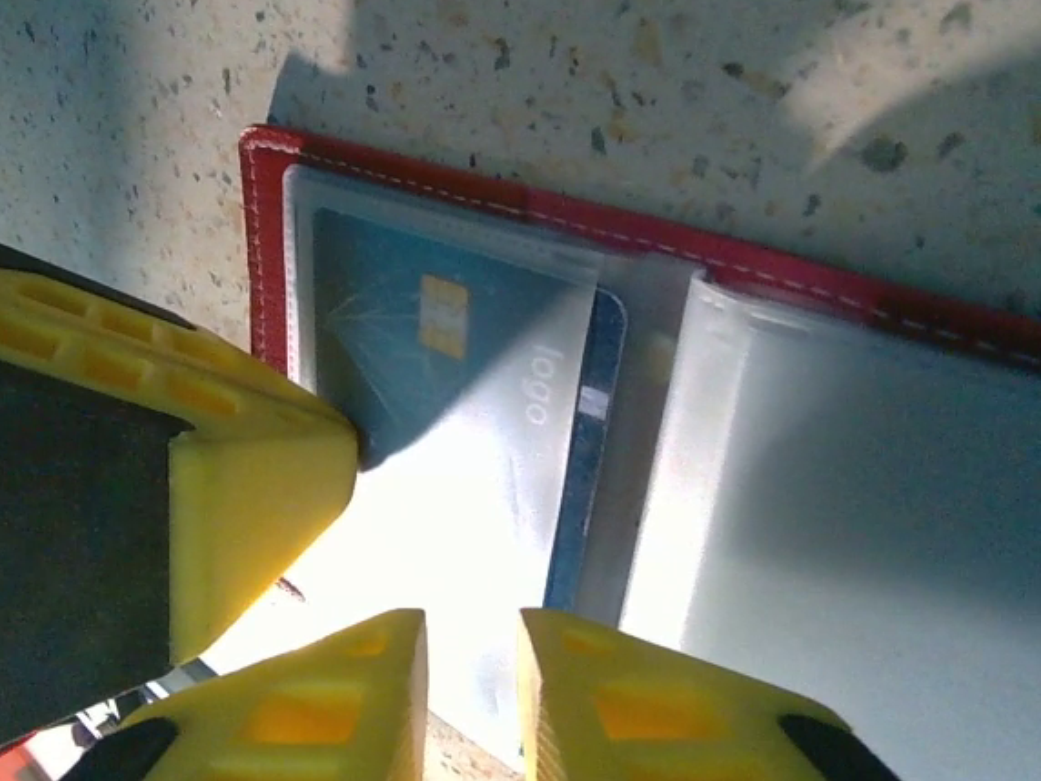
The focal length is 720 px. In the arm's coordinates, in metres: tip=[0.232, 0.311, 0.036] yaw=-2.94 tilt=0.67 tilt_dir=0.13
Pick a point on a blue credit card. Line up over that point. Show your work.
Blue credit card: pixel (461, 365)
Where the gripper would land: (557, 562)
Error right in the picture ≈ -0.016 m
Error up in the picture ≈ 0.030 m
Picture right, in the arm's axes = (cos(yaw), sin(yaw)) = (cos(-2.94), sin(-2.94)) = (-0.980, -0.200)
Picture up, in the arm's axes = (-sin(yaw), cos(yaw)) = (0.200, -0.980)
Move = error right × picture right + error up × picture up = -0.016 × (-0.980, -0.200) + 0.030 × (0.200, -0.980) = (0.022, -0.026) m
New position = tip + move = (0.232, 0.311) + (0.022, -0.026) = (0.254, 0.285) m
Length of the move = √(0.022² + (-0.026)²) = 0.034 m
Lined up already (within 0.02 m)? 0.034 ≥ 0.02, so no
